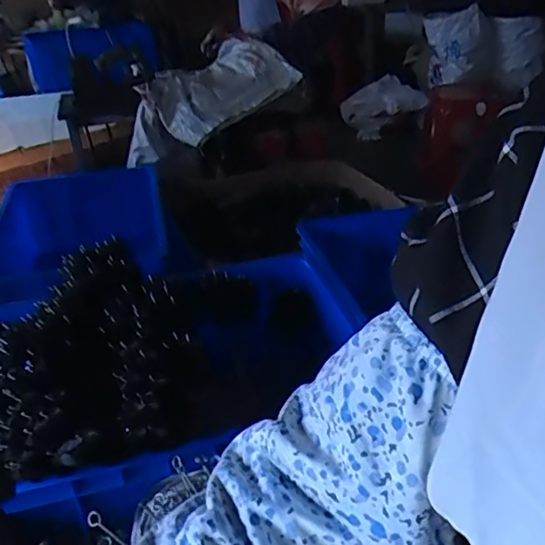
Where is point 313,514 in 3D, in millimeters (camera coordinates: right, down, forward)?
(19, 114, 270)

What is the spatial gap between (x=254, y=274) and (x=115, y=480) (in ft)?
1.438

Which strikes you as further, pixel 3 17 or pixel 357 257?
pixel 3 17

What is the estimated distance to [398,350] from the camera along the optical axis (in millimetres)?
252

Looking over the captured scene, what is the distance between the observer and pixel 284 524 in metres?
0.265

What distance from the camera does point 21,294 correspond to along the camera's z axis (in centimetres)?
106.6

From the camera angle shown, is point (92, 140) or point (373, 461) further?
point (92, 140)

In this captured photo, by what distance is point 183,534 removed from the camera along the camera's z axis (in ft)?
0.877

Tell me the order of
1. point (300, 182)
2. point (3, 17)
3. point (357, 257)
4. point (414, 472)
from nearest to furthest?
point (414, 472) < point (357, 257) < point (300, 182) < point (3, 17)

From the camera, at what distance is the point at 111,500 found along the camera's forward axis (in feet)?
2.187

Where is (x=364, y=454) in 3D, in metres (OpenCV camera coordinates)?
(0.040, 0.078, 0.247)

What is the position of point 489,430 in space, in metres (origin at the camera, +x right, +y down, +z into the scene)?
(0.072, 0.053, 0.191)

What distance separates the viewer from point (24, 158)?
5.617ft

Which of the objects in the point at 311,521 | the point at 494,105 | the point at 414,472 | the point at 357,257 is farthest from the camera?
the point at 494,105

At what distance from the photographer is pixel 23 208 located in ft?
4.808

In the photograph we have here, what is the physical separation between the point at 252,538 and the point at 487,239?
169 mm

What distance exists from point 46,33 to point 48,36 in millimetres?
15

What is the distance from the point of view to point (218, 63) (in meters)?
1.813

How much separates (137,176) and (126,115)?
193 millimetres

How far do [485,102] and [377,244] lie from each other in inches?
61.19

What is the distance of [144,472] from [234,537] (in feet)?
1.411

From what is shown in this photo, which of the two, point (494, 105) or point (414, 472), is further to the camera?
point (494, 105)

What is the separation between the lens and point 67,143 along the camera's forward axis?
183.7 cm
